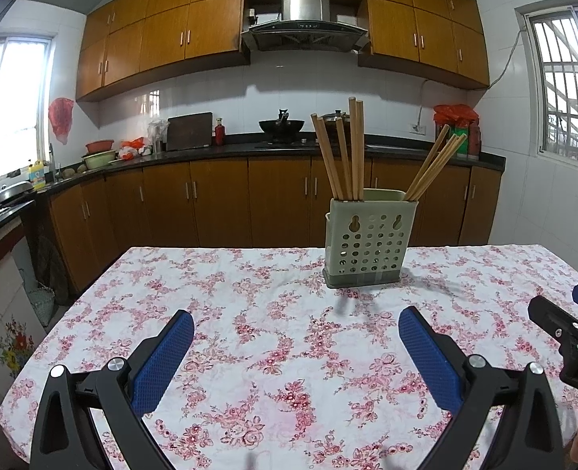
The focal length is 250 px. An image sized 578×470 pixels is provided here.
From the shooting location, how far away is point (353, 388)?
0.21 m

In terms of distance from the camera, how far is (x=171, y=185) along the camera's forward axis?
1.46 meters

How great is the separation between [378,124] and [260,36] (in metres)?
1.16

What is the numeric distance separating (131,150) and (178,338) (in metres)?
2.25

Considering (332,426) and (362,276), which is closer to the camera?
(332,426)

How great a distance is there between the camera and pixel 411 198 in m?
0.32

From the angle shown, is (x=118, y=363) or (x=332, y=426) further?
(x=332, y=426)

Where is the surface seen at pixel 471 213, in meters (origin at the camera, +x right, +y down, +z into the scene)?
(1.374, -0.170, 1.486)

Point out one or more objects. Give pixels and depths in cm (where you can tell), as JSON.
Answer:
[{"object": "pale green perforated utensil holder", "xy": [368, 242], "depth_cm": 34.5}, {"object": "table", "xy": [257, 340], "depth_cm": 27.5}, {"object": "wooden chopsticks", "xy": [344, 156]}]

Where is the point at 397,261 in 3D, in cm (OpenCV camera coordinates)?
(17.3, 4.3, 36.8)

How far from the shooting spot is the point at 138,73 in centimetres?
131.2

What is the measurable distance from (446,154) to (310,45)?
1.79m

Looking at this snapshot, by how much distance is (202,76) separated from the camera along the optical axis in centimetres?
166.9

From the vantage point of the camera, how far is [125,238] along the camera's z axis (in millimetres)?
1618

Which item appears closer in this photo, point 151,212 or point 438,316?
point 438,316

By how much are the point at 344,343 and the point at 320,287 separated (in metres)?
0.12

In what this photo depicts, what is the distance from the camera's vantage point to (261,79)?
1.69 metres

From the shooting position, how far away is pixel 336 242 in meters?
0.34
